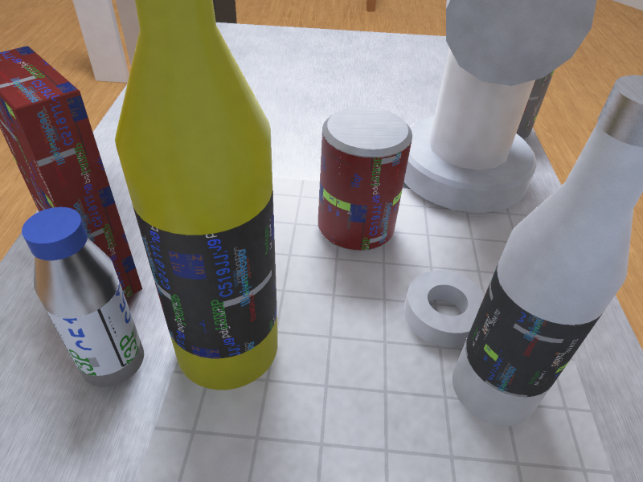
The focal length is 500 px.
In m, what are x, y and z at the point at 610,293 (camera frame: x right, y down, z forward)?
(0.143, 0.026, 0.247)

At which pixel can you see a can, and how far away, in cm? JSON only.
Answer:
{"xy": [362, 176], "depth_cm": 39.4}

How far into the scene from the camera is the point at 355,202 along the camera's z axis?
16.25 inches

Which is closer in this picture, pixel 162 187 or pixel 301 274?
pixel 162 187

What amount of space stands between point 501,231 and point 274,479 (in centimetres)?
31.2

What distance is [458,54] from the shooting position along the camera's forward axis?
0.408m

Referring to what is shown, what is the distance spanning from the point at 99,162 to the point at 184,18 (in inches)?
6.30

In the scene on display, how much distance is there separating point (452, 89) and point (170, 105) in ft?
1.063

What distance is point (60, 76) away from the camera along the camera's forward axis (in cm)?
30.0

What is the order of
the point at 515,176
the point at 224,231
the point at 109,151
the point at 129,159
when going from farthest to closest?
1. the point at 109,151
2. the point at 515,176
3. the point at 224,231
4. the point at 129,159

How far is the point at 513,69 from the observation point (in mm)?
407

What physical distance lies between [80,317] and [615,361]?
0.382 meters

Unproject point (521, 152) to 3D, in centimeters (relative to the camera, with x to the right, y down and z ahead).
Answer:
(21.0, -9.4, 52.4)

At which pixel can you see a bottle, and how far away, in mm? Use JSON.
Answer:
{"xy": [557, 271], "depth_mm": 244}

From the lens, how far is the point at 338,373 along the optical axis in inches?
14.35

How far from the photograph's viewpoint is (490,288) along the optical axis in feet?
0.965

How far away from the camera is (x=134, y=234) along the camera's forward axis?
461 millimetres

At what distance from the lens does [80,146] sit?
31.0cm

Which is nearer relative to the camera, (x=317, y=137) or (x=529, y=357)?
(x=529, y=357)
